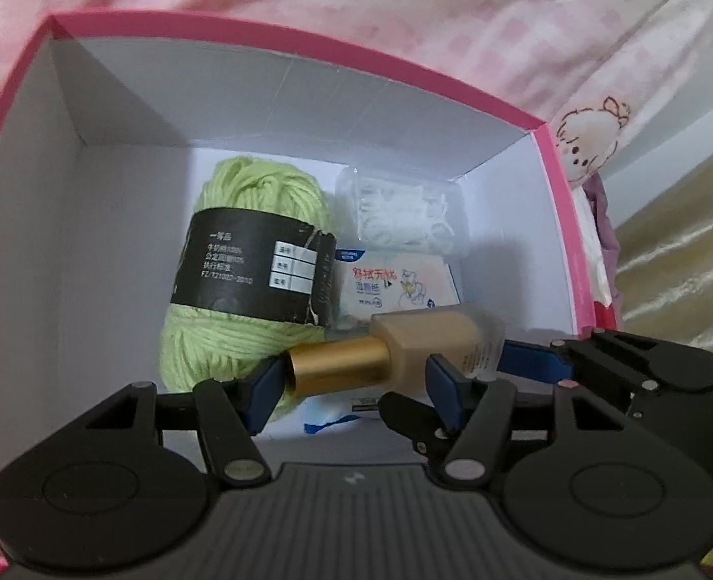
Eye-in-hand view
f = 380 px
| the surface at (247,122) camera distance | 190mm |
| the surface at (556,427) camera distance | 72mm |
| the surface at (383,83) camera distance | 168mm |
| the surface at (230,460) camera distance | 65mm |
| the surface at (365,439) camera distance | 219mm |
